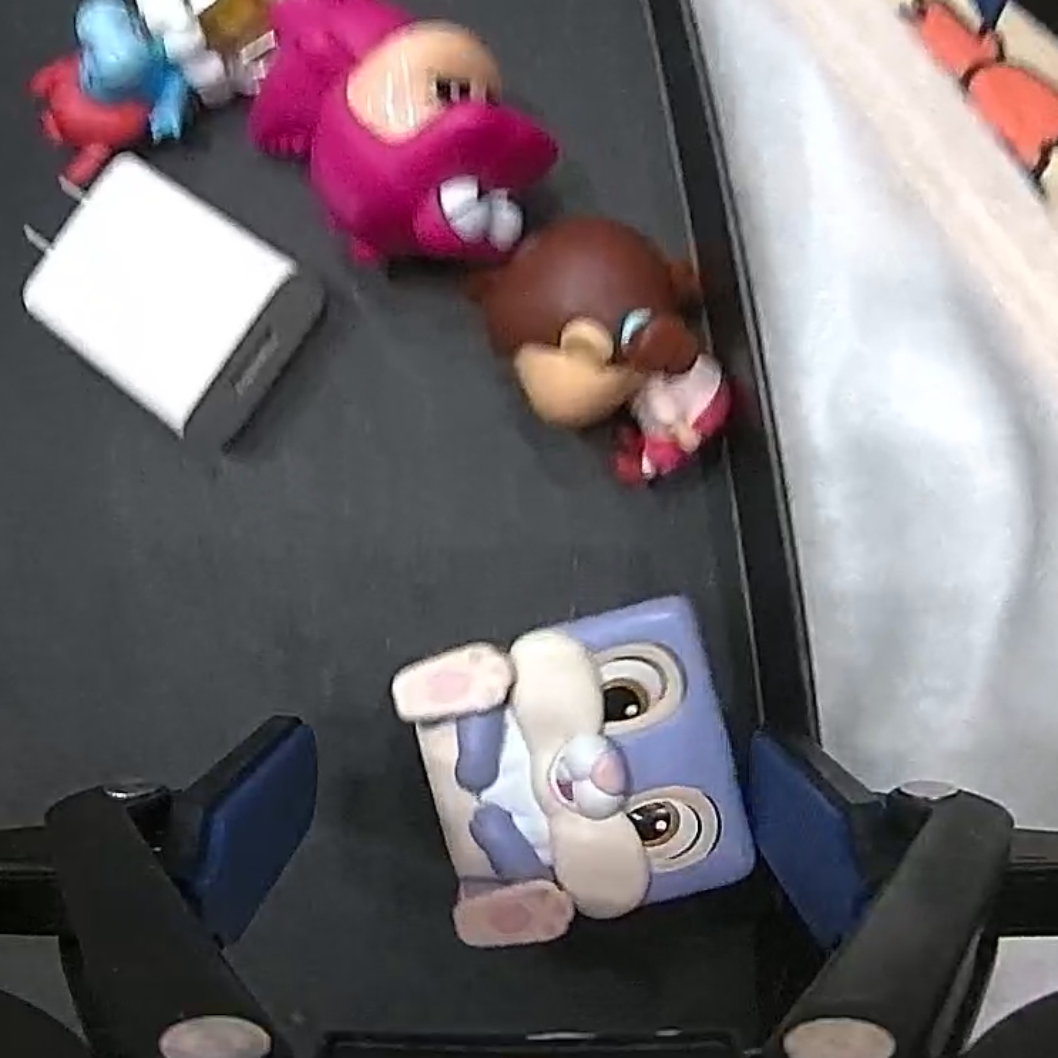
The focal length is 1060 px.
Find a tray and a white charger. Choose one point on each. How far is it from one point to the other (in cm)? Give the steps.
Tray: pixel (155, 573), depth ≈ 19.9 cm
White charger: pixel (175, 308), depth ≈ 18.2 cm
Difference across the image ≈ 5.0 cm
Depth difference = 19.9 − 18.2 = 1.7 cm
Distance = √(difference across the image² + depth difference²) = √(5.0² + 1.7²) = 5.3 cm
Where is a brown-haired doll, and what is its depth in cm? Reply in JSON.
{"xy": [611, 355], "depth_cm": 15.9}
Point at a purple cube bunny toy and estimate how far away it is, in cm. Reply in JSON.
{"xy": [585, 771], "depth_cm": 12.6}
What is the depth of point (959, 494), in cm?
17.4
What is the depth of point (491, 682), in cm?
13.2
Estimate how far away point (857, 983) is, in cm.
6.3
